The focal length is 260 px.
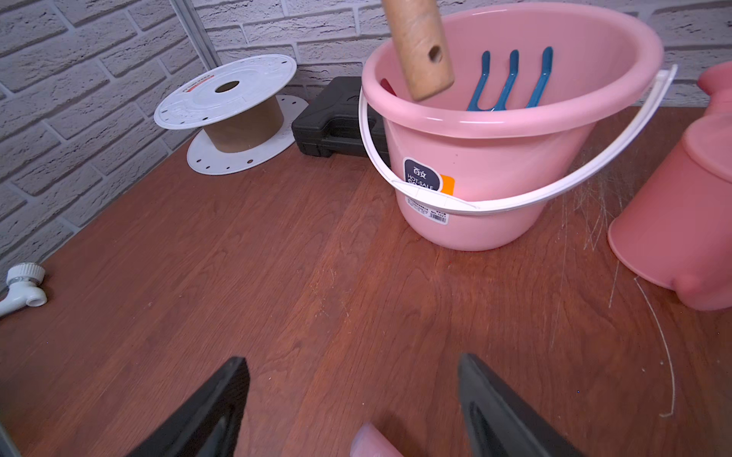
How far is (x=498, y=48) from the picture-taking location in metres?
0.27

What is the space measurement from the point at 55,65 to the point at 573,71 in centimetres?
88.4

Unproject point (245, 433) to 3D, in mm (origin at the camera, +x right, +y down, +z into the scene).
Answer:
(-103, 183, 241)

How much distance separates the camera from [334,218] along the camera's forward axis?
38.9 cm

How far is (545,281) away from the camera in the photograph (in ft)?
0.88

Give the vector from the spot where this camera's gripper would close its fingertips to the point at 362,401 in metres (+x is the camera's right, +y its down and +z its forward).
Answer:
(0.006, 0.102, 0.143)

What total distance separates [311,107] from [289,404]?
441 mm

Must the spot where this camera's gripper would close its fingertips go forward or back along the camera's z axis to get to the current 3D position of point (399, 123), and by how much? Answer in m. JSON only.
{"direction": "forward", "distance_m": 0.092}

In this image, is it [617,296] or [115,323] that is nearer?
[617,296]

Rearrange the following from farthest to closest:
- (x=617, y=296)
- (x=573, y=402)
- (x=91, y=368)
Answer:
(x=91, y=368)
(x=617, y=296)
(x=573, y=402)

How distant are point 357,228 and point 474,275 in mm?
161

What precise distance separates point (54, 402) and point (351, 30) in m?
0.71

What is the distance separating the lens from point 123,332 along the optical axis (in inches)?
13.48

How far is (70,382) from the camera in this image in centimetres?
31.3

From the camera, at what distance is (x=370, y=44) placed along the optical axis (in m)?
0.55

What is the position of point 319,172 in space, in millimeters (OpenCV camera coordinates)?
(-64, -89, 461)

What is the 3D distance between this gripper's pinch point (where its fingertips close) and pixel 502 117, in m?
0.15

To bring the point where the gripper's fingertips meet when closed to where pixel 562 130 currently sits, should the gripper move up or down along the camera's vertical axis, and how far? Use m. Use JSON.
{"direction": "up", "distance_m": 0.101}

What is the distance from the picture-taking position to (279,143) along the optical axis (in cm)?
54.5

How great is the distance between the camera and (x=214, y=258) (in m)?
0.39

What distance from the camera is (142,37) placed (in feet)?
2.08

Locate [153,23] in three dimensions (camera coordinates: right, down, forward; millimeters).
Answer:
(-512, -479, 651)

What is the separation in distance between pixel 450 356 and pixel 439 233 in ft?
0.37

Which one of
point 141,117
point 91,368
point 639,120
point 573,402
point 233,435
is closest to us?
point 233,435

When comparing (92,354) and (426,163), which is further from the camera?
(92,354)

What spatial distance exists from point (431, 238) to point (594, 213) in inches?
7.75

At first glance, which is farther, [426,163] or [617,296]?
[617,296]
